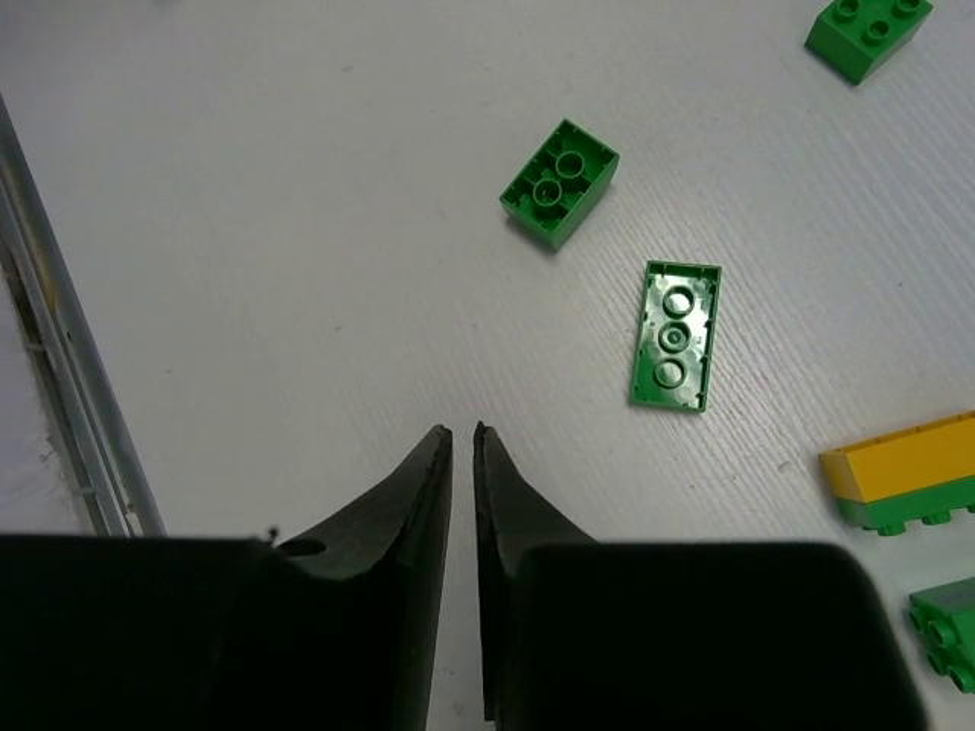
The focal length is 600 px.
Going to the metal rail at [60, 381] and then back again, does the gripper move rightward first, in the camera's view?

no

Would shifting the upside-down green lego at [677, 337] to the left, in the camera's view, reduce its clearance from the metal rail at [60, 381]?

yes

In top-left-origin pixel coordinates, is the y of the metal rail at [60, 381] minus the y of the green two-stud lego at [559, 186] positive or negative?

positive

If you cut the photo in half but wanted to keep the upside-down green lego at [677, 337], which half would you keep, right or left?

right

